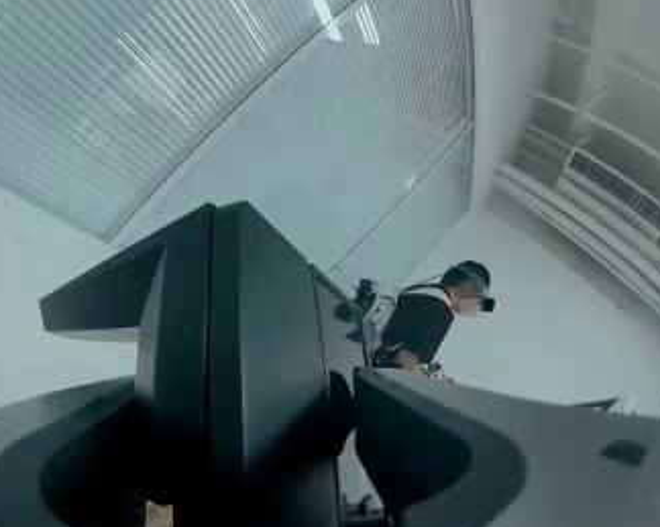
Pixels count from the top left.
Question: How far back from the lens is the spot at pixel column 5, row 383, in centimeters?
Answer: 25.8 cm

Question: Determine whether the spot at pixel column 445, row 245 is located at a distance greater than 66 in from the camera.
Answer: yes

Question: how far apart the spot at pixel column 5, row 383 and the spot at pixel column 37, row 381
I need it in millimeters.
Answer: 54 mm

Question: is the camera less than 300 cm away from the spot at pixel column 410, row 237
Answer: yes

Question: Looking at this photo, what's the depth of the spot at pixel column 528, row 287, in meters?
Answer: 2.724 m

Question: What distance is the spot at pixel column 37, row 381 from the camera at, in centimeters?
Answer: 31.1 cm

